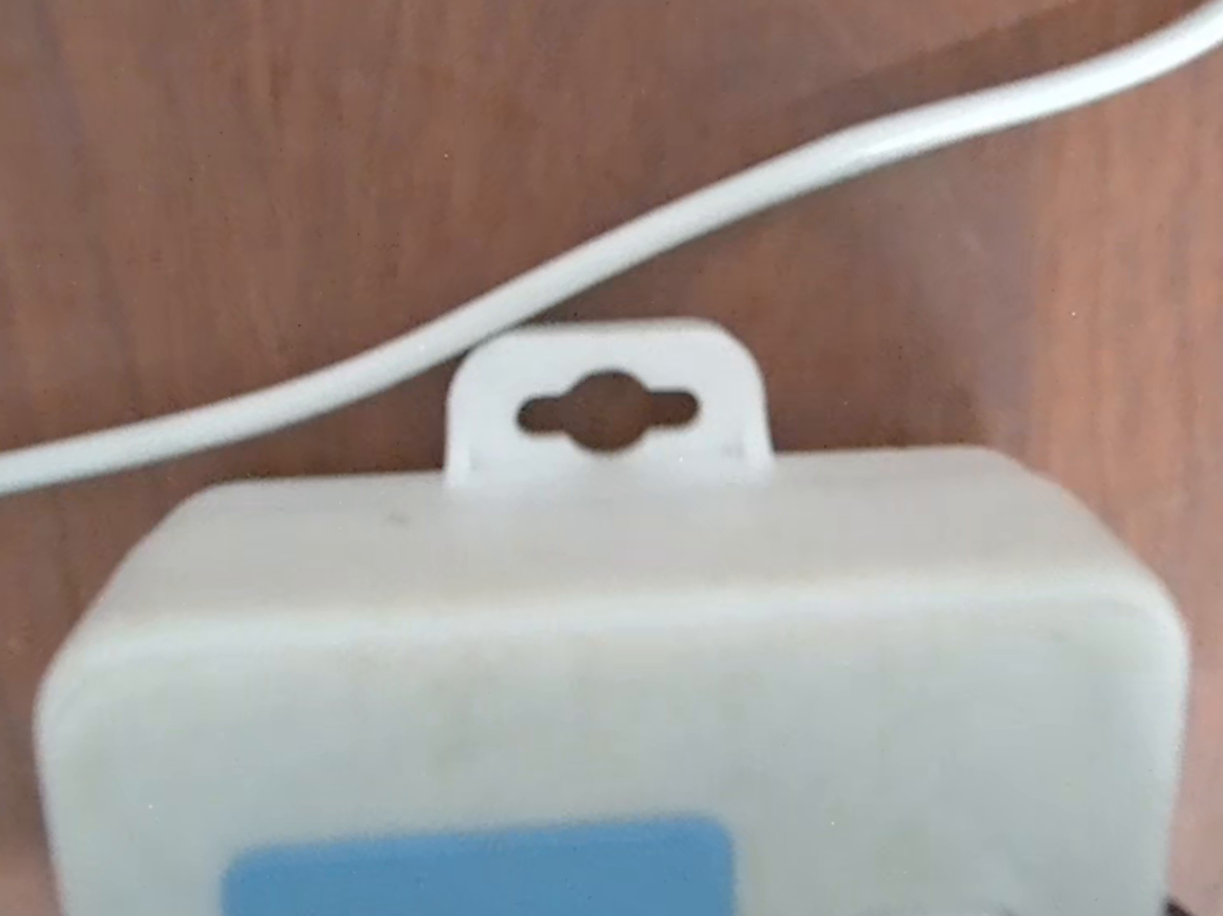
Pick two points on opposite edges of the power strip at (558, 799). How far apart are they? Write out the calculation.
Actual size ~ 7.0 cm
Opposite edges: (45, 804), (1173, 795)
Size in the image = sqrt((1173 - 45)**2 + (804 - 795)**2) = 1128 px
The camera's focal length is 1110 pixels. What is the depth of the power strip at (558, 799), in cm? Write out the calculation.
Depth = focal length * actual size / size in the image = 1110 * 7.0 / 1128 = 6.9 cm
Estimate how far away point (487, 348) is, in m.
0.089
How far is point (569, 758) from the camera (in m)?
0.067
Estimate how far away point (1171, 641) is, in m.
0.071
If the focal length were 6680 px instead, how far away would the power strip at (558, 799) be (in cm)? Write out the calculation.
Depth = focal length * actual size / size in the image = 6680 * 7.0 / 1128 = 41.5 cm
